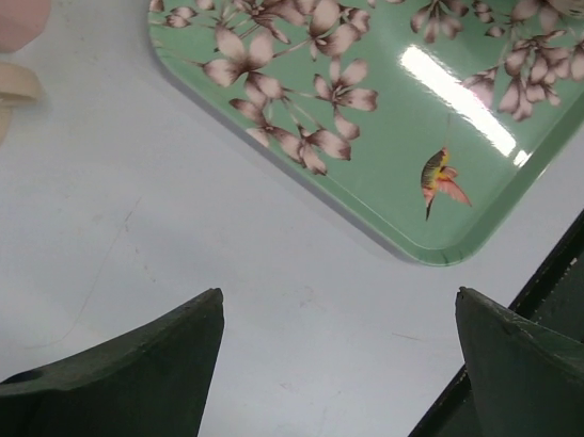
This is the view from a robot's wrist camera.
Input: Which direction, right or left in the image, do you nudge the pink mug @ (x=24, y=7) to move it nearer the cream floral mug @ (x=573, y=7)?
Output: Right
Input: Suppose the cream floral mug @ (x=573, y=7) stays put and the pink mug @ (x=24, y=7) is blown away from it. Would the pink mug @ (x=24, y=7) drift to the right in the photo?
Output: No
